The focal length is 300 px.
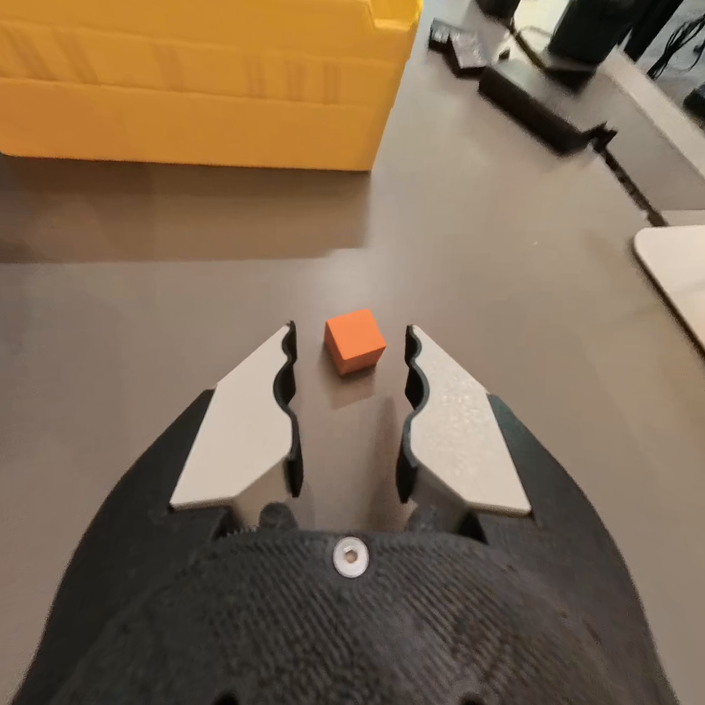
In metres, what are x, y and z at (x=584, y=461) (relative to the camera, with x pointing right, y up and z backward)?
(0.135, -0.063, -0.172)

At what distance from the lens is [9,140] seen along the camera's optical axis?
0.195 metres

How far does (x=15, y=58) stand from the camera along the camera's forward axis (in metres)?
0.158

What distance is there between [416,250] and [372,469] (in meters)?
0.159

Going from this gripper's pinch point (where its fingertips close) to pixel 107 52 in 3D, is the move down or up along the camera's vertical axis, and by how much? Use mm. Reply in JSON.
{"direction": "up", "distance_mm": 147}

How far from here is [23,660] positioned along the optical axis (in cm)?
11.2

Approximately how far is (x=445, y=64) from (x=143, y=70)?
13.50 inches

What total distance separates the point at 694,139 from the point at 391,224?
0.425 metres

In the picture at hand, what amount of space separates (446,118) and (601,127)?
159 millimetres

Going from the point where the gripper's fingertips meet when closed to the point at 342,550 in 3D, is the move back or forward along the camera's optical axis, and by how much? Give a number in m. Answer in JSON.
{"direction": "back", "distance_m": 0.101}

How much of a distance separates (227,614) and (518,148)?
0.399 metres

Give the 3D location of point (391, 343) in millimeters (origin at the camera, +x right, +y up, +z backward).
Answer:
(25, 6, -189)

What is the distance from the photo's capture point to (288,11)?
5.95 inches

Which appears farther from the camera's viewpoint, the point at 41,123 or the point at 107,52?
the point at 41,123

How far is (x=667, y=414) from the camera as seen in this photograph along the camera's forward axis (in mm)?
193

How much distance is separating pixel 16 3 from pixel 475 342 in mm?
293

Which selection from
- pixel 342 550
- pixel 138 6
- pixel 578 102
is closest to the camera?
pixel 342 550

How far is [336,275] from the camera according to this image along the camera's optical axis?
20.5 centimetres

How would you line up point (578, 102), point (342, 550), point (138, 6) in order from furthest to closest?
point (578, 102) → point (138, 6) → point (342, 550)

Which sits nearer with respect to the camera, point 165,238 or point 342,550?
point 342,550

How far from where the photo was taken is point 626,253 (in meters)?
0.253

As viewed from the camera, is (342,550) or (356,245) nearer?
(342,550)

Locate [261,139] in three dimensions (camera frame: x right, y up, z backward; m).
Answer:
(-0.066, 0.154, -0.214)

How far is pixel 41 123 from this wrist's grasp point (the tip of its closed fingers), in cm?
23.9

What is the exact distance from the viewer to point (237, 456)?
7.1cm

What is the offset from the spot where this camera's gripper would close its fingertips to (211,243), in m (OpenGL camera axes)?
(-0.096, 0.060, -0.049)

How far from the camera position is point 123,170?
21.7cm
